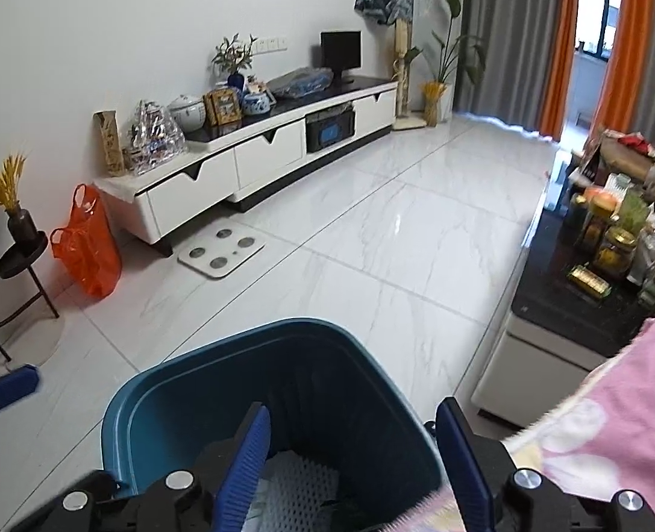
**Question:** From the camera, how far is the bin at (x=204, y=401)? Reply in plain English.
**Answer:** In this image, the depth of the bin at (x=204, y=401) is roughly 0.27m.

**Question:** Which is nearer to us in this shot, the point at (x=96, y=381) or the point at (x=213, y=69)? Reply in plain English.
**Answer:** Between the point at (x=213, y=69) and the point at (x=96, y=381), the nearer to the camera turns out to be the point at (x=96, y=381).

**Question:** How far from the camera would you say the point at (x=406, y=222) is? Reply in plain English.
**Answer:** The point at (x=406, y=222) appears at a camera distance of 1.66m.

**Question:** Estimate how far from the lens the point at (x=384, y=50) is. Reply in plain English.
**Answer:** Measured from the camera, the point at (x=384, y=50) is 2.73m away.

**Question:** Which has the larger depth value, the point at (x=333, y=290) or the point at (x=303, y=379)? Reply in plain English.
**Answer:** Given the point at (x=333, y=290) and the point at (x=303, y=379), the farther one from the lens is the point at (x=333, y=290).

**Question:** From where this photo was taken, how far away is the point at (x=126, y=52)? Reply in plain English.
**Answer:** The image puts the point at (x=126, y=52) at a depth of 1.26m.

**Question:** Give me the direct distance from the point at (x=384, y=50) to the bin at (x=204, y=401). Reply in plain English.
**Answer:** Measured point to point, the point at (x=384, y=50) and the bin at (x=204, y=401) are 3.18m apart.

